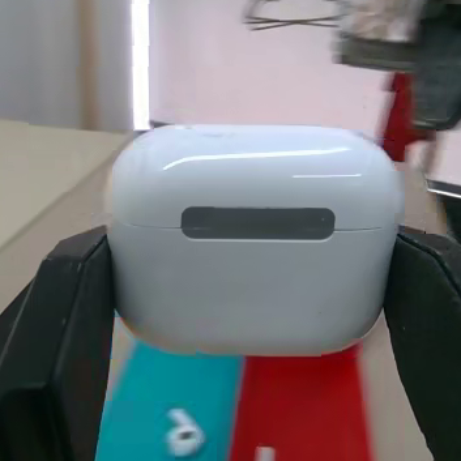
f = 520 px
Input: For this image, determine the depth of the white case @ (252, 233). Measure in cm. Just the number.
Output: 8.5
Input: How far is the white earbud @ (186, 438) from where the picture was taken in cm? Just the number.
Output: 27.4
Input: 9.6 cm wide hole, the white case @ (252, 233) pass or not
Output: yes
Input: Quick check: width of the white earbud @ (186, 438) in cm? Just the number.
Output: 1.9
